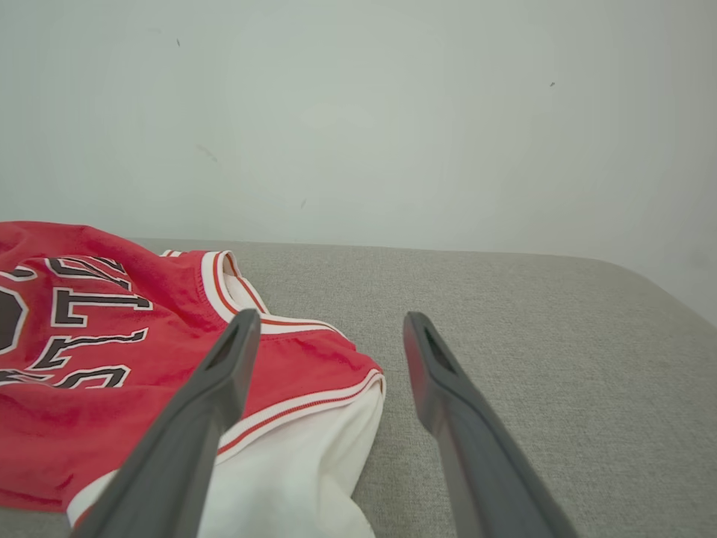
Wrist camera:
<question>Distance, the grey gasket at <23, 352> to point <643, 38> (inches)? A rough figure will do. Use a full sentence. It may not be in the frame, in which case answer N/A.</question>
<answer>N/A</answer>
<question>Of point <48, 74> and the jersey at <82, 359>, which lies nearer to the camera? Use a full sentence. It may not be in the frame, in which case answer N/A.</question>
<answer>Between point <48, 74> and the jersey at <82, 359>, the lens is nearest to the jersey at <82, 359>.</answer>
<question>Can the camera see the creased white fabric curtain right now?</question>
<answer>No.</answer>
